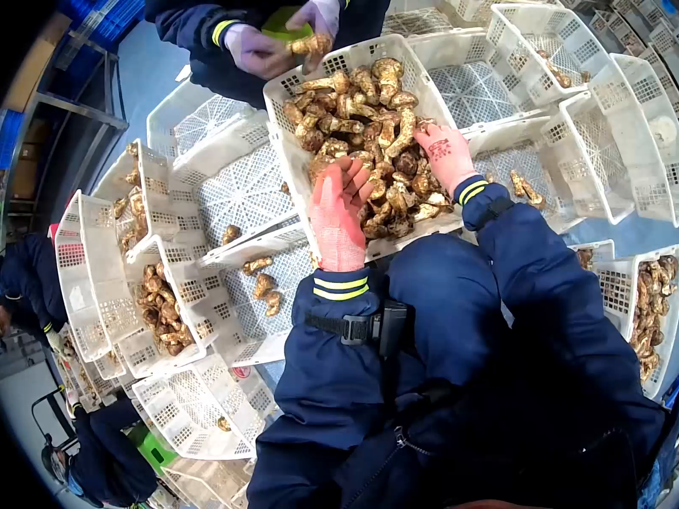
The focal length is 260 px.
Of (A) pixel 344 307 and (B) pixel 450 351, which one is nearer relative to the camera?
(A) pixel 344 307

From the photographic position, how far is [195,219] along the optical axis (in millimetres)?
901

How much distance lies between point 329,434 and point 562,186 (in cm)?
101.1

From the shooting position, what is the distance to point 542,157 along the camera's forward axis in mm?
665

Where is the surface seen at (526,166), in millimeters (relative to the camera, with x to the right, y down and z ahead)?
(635, -311, 694)

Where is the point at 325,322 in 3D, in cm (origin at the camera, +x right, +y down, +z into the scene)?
(-1.7, 7.7, 28.7)

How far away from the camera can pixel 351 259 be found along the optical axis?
0.307 metres

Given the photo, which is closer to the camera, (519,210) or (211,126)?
(519,210)

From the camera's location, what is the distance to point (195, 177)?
857mm

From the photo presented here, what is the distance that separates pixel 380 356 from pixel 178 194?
0.925 metres

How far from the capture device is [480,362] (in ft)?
1.010

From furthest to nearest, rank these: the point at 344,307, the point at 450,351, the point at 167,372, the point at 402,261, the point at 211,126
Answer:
1. the point at 211,126
2. the point at 167,372
3. the point at 402,261
4. the point at 450,351
5. the point at 344,307

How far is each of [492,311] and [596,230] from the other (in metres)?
0.878

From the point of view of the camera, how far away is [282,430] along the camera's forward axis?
267 mm

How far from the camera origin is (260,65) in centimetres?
30.8

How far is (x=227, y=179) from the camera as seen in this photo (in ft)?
2.825

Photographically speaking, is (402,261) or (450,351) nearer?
(450,351)

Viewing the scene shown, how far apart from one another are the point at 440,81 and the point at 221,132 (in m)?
0.750

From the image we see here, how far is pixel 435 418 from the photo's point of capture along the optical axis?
0.713ft

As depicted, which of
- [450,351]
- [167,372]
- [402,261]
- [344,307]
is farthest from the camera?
[167,372]

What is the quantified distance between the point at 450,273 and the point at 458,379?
16.4cm

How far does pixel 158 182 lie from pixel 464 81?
1.086 m

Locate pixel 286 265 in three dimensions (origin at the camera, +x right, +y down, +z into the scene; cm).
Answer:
(-17.6, 3.5, 85.8)
